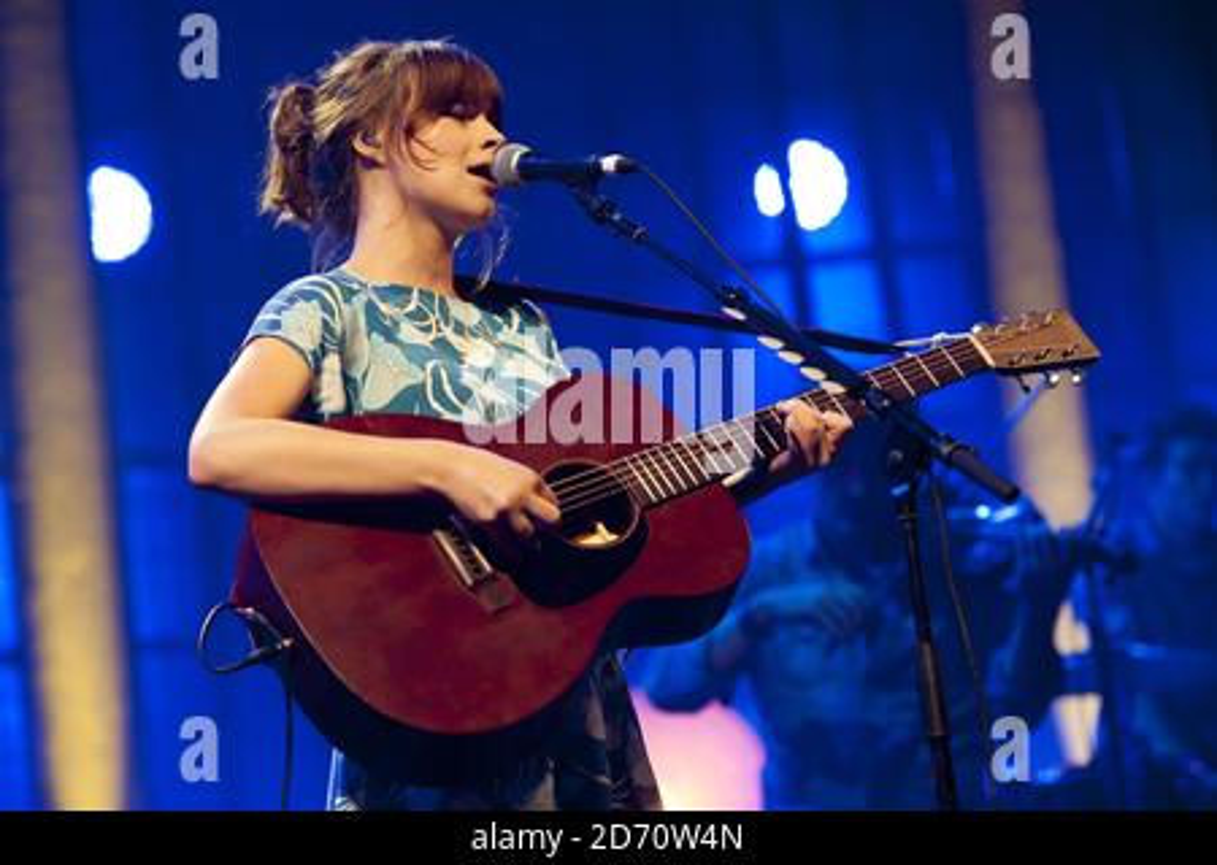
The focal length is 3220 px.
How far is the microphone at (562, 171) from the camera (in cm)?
475.0
